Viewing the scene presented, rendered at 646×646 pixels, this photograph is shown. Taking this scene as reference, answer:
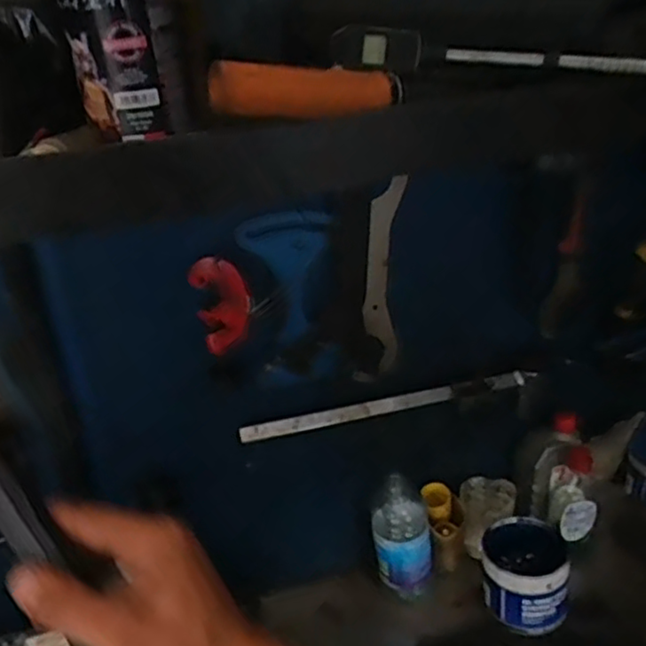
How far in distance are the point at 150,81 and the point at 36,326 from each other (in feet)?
1.085

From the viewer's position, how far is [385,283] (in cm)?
76.4

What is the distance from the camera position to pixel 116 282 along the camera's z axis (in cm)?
65.3

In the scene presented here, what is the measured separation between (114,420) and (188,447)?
8.8 cm

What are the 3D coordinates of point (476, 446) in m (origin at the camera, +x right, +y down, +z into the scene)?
(0.201, 0.161, 0.870)

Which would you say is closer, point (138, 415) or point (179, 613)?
point (179, 613)

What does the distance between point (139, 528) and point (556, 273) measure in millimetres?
633

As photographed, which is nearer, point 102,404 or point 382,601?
point 102,404

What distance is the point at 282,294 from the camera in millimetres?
709

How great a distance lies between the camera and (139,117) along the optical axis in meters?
0.417

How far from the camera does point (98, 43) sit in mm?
393

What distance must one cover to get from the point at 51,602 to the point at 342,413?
46.8cm

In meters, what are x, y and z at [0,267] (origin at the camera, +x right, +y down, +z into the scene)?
(-0.295, -0.051, 0.610)

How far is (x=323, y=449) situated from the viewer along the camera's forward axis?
79.8 cm

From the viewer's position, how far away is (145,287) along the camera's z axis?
660 mm

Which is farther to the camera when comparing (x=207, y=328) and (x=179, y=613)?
(x=207, y=328)

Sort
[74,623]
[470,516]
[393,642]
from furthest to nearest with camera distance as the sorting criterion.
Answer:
[470,516] → [393,642] → [74,623]

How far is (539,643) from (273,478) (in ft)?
1.156

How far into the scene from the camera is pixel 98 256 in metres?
0.639

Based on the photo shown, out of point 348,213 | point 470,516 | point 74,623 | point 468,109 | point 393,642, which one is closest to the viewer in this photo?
point 74,623

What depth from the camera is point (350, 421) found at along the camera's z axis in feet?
2.573

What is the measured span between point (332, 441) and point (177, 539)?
44.0 cm

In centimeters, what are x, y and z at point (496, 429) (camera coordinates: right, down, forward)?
(22.6, 13.9, 87.0)
